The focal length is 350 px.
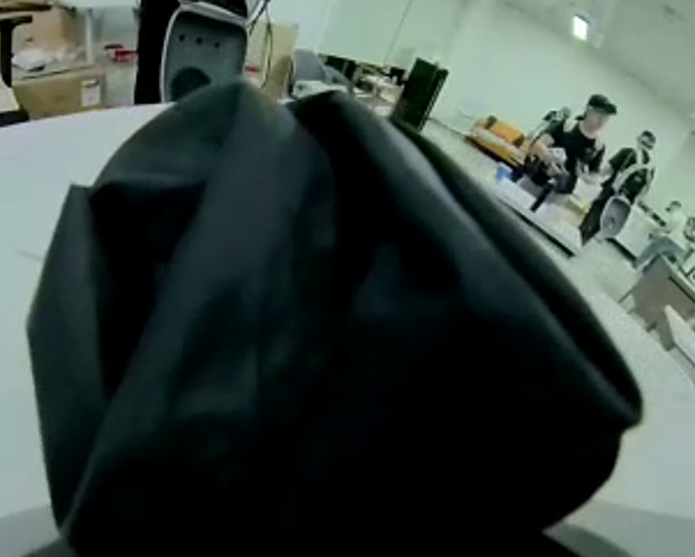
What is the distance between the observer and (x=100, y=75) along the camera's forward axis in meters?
1.128

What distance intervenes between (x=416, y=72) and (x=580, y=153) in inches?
122.38

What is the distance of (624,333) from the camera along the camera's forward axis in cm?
36.9

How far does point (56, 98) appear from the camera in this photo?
102.1 centimetres

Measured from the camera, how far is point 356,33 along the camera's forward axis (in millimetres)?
3421

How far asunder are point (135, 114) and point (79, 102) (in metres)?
1.287

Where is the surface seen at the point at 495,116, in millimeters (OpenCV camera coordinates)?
(2478, -2738, 5433)

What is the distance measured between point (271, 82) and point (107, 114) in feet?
9.575

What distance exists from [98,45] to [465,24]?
18.392ft

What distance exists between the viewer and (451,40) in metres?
5.011

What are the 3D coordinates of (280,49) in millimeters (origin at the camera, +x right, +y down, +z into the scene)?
(-528, -1898, 2599)

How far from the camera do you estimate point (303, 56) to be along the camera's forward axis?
8.918ft

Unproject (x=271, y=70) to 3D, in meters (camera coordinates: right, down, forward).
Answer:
(-0.612, -1.744, 2.663)

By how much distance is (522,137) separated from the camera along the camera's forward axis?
5.346 meters

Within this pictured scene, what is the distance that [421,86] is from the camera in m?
4.511

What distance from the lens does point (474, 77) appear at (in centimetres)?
524.9
